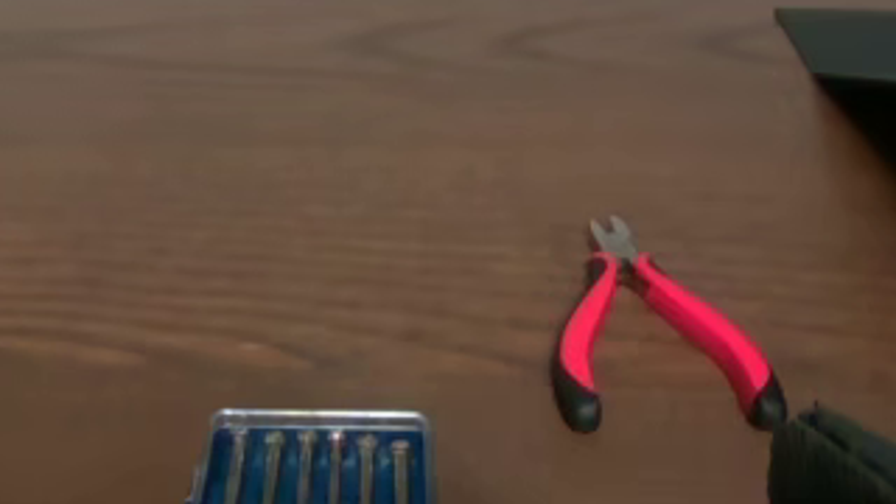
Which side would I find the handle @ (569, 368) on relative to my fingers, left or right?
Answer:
Right!
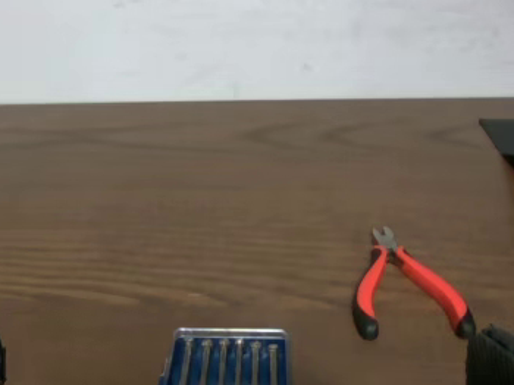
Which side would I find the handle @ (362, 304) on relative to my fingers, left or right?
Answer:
Right!
